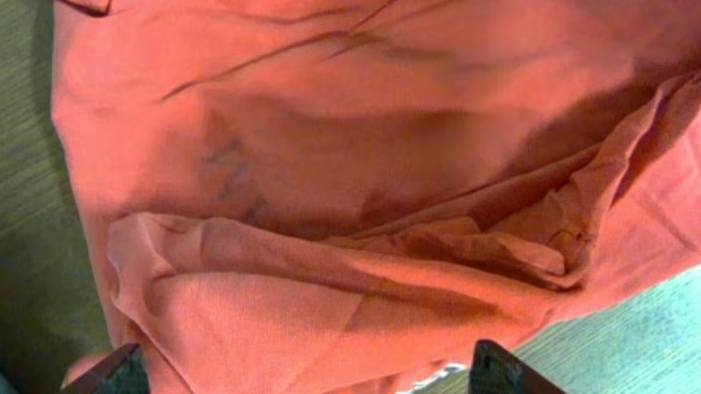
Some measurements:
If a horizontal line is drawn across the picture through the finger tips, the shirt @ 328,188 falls above it.
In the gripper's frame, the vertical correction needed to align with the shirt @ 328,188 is 37 millimetres down.
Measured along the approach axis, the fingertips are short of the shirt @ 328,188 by 153 millimetres.
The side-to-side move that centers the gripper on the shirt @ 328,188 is 8 millimetres to the right.
